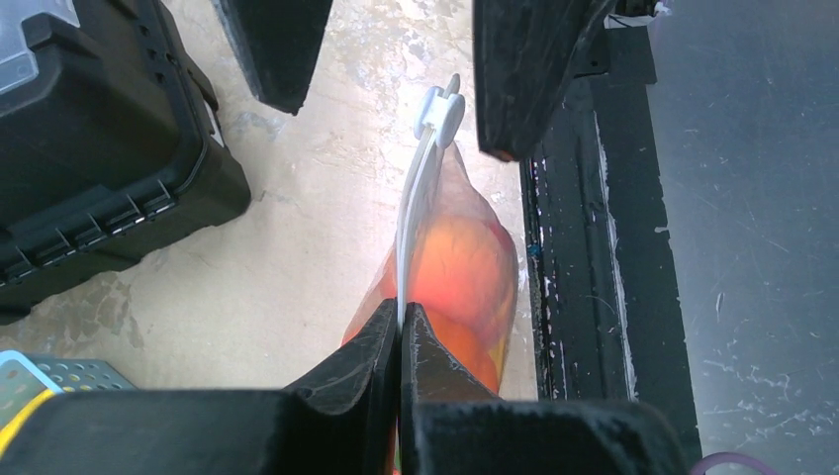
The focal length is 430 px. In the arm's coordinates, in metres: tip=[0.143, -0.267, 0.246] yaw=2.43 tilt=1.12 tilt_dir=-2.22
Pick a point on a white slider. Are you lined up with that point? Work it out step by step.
White slider: at (442, 109)
Spot straight below the gripper: (451, 339)
Gap right in the image ≈ 0.017 m (measured in the arm's xy plane; from this camera angle, the point appears left of the landing spot)
Gap up in the image ≈ 0.054 m
Image right, in the arm's axes = (cos(yaw), sin(yaw)) = (cos(2.43), sin(2.43)) = (-0.757, 0.653)
Image up, in the arm's axes = (-sin(yaw), cos(yaw)) = (-0.653, -0.757)
Move = gap right × image right + gap up × image up = 0.017 × (-0.757, 0.653) + 0.054 × (-0.653, -0.757) = (-0.048, -0.030) m
Target = tip + move = (0.143, -0.267) + (-0.048, -0.030) = (0.095, -0.297) m
Distance to move = √((-0.048)² + (-0.030)²) = 0.057 m
Lined up (within 0.02 m)? 0.057 ≥ 0.02, so no
